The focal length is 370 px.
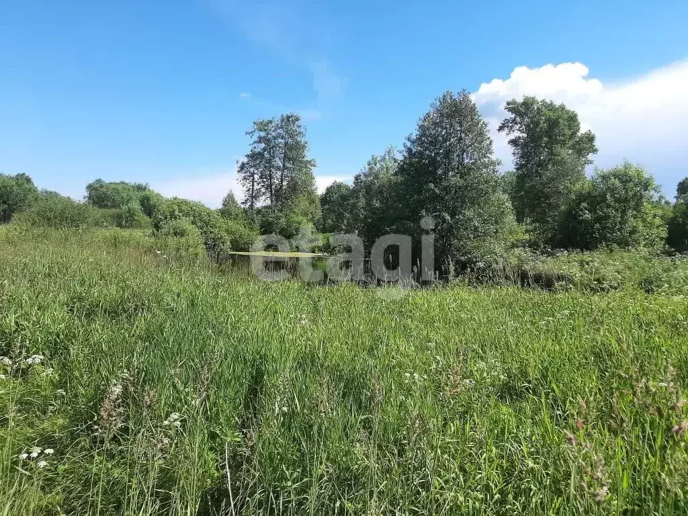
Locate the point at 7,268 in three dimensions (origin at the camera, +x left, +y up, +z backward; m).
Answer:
(4.58, -0.14, -4.99)

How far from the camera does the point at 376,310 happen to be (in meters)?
5.17

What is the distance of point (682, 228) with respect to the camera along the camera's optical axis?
19.9 m

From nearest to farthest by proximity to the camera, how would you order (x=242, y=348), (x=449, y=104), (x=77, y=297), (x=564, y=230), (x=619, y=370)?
1. (x=619, y=370)
2. (x=242, y=348)
3. (x=77, y=297)
4. (x=449, y=104)
5. (x=564, y=230)

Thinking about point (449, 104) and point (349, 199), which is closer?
point (449, 104)

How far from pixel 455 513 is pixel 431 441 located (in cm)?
29

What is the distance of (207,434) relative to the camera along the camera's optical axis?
1816mm

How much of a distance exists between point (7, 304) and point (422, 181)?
1371 centimetres

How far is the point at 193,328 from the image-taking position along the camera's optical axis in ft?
10.5

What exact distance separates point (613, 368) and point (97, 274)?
19.5 feet

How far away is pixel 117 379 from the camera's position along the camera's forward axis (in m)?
2.23

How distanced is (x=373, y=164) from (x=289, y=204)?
358 inches

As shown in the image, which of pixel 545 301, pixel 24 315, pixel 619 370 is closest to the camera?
pixel 619 370

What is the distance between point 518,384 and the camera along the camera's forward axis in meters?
2.52

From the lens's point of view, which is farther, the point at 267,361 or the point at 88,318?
the point at 88,318

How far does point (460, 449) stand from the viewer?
1.69 metres

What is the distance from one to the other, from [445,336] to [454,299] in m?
2.55

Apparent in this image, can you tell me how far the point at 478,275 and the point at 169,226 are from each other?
1447cm

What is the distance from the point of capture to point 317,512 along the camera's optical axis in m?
1.46

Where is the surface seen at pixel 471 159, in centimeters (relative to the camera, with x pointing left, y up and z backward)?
(-511, 395, -1474)

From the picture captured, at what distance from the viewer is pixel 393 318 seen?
181 inches

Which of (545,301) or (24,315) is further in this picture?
(545,301)

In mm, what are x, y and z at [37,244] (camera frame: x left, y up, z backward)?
(6459, 276, -7754)
